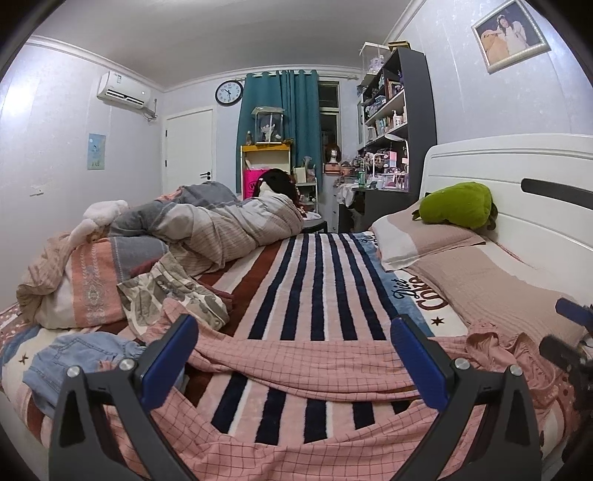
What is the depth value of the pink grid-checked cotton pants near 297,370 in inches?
About 13.8 in.
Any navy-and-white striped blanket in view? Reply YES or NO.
YES.
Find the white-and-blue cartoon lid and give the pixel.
White-and-blue cartoon lid not found.
